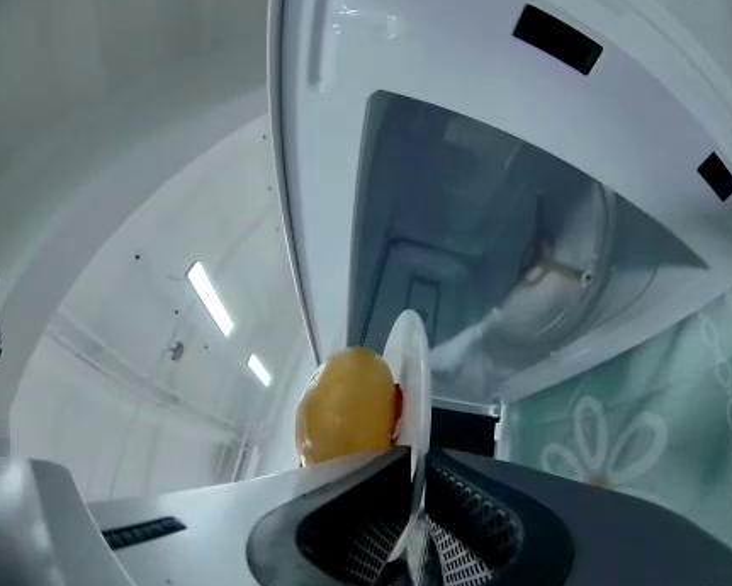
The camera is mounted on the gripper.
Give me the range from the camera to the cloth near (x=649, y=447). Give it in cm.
~8.7 centimeters.
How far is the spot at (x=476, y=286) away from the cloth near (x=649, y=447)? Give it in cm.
~32.2 centimeters.
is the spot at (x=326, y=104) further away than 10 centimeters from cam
No.
